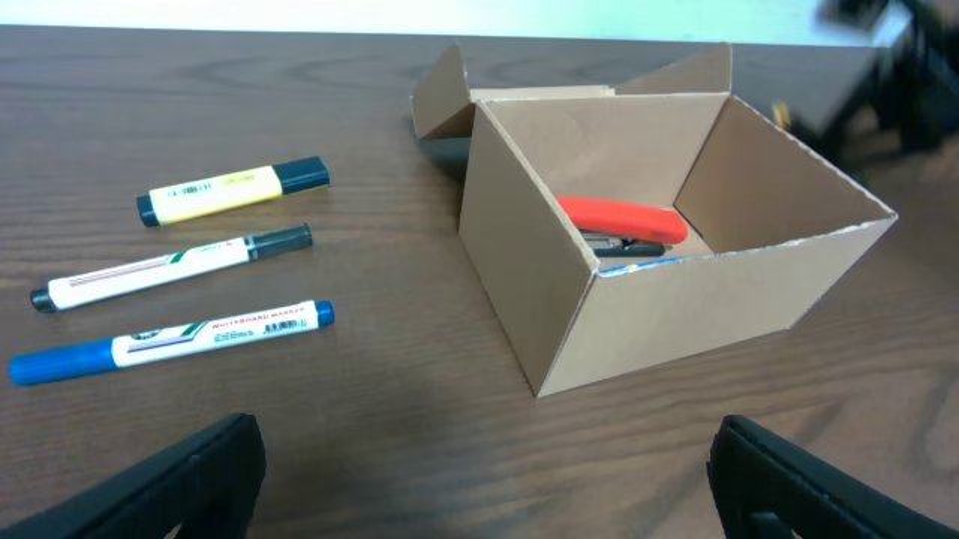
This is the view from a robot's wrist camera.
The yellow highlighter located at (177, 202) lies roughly 28.7 cm from the fingertips.
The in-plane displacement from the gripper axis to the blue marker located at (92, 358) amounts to 18.0 cm to the left and 6.2 cm down.
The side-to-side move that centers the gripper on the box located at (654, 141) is 12.0 cm to the right.
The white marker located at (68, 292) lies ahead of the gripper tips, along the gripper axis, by 14.3 cm.
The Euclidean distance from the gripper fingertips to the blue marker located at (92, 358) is 22.0 cm.
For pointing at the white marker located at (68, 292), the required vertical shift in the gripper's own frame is down.
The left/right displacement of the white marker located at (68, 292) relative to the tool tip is 21.1 cm to the left.
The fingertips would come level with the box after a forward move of 27.4 cm.
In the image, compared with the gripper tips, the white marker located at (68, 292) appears higher.
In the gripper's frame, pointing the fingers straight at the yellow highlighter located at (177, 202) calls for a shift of 18.9 cm to the left and 2.2 cm down.
